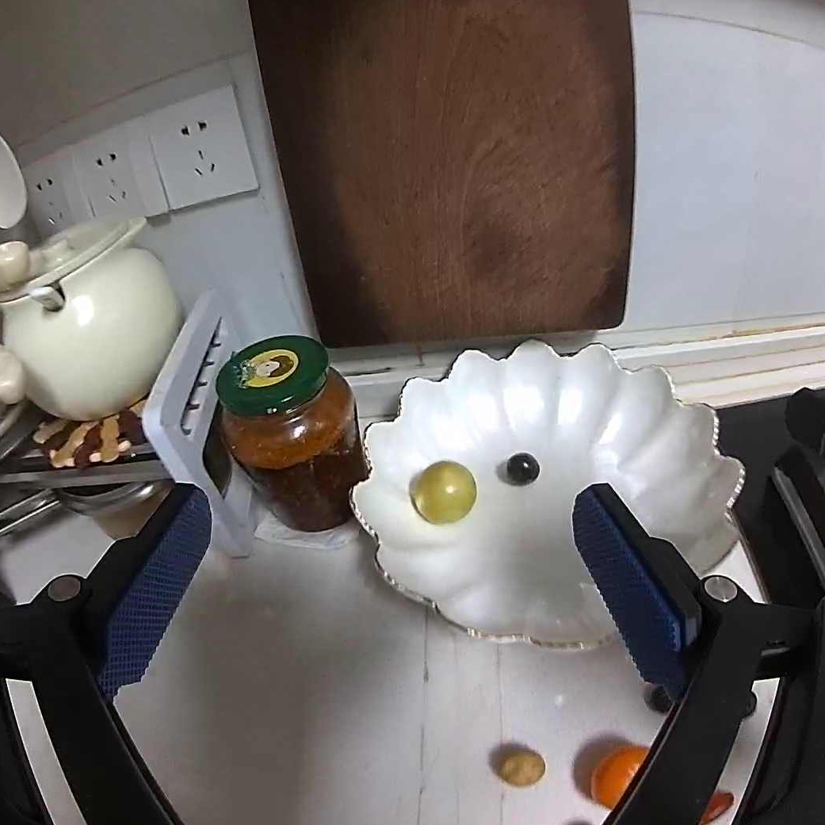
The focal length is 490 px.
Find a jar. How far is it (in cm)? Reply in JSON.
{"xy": [288, 414], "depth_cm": 31.7}
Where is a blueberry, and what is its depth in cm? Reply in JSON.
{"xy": [522, 467], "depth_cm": 37.2}
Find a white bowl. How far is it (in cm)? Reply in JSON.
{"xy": [505, 571], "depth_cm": 32.4}
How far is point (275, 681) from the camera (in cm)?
28.0
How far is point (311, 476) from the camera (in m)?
0.337
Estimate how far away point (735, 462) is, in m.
0.282
